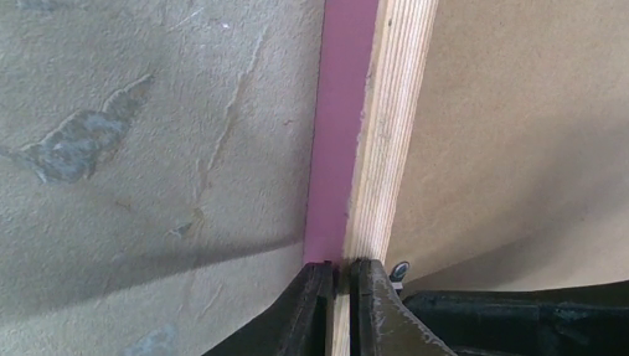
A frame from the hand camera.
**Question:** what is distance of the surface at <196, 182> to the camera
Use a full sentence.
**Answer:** The surface at <196, 182> has a depth from the camera of 0.130 metres.

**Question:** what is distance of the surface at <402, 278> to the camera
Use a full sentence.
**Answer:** The surface at <402, 278> has a depth from the camera of 0.182 metres.

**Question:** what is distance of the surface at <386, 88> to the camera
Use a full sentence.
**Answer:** The surface at <386, 88> has a depth from the camera of 0.116 metres.

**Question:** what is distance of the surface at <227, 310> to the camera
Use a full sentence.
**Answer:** The surface at <227, 310> has a depth from the camera of 0.161 metres.

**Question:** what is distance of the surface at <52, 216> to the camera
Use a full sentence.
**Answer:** The surface at <52, 216> has a depth from the camera of 0.117 metres.

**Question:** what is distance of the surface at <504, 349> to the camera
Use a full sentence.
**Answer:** The surface at <504, 349> has a depth from the camera of 0.168 metres.

